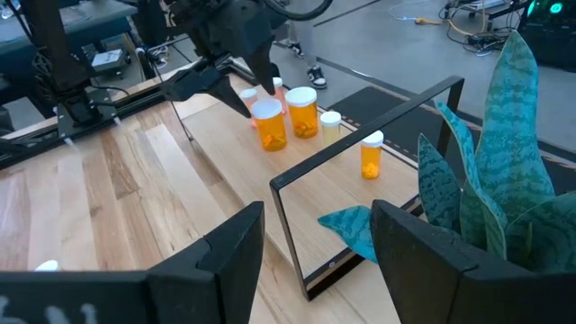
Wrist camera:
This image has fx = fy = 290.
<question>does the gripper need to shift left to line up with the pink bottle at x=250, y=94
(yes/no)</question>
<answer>yes</answer>
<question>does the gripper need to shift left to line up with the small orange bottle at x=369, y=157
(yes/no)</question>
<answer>no</answer>
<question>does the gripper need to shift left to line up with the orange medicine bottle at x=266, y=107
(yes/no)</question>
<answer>yes</answer>
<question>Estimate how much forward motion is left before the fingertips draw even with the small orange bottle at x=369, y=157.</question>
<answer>Around 23.5cm forward.</answer>
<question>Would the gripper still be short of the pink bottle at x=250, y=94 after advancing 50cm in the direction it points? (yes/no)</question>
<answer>no</answer>
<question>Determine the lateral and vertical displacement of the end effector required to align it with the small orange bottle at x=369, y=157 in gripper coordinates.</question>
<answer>It's 8.2cm right and 6.0cm down in the gripper's frame.</answer>
